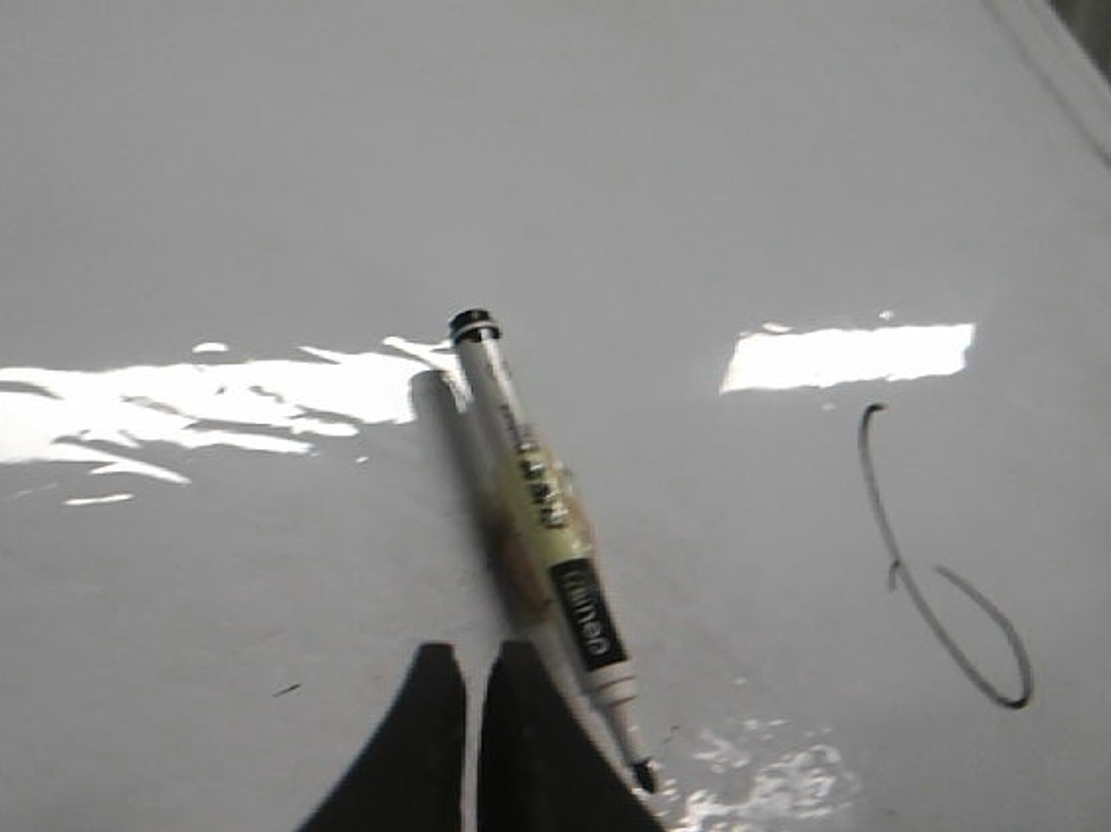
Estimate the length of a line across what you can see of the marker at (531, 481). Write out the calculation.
Physical size: about 13.4 cm
Edge pixels: (459, 314), (653, 765)
Size in pixels = sqrt((653 - 459)^2 + (765 - 314)^2) = 491 px
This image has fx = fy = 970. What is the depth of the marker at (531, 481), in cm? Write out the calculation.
Depth = focal length * physical size / size in pixels = 970 * 13.4 / 491 = 26.5 cm
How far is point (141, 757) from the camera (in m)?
0.213
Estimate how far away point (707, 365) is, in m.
0.334
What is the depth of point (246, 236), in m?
0.291
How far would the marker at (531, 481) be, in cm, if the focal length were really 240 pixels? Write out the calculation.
Depth = focal length * physical size / size in pixels = 240 * 13.4 / 491 = 6.5 cm
